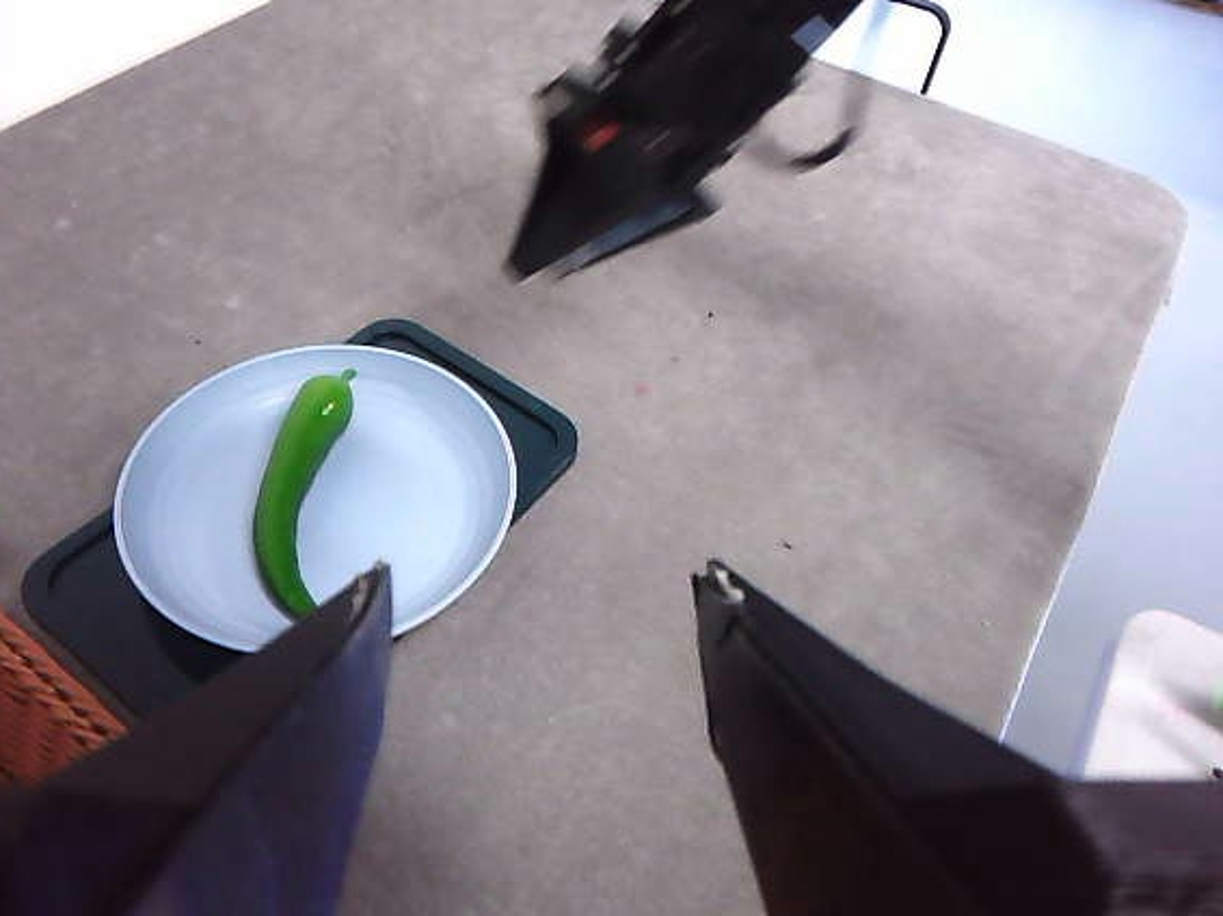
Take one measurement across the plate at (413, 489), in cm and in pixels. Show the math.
Real size ≈ 20.4 cm
Edge pixels: (115, 515), (514, 473)
Size in pixels = sqrt((514 - 115)^2 + (515 - 473)^2) = 401 px
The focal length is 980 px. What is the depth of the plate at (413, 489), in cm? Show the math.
Distance from the camera = focal length * real size / size in pixels = 980 * 20.4 / 401 = 49.9 cm
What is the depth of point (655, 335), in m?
0.646
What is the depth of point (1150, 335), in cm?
67.7
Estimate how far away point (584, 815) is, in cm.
42.8
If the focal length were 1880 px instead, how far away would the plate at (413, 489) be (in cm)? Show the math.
Distance from the camera = focal length * real size / size in pixels = 1880 * 20.4 / 401 = 95.6 cm
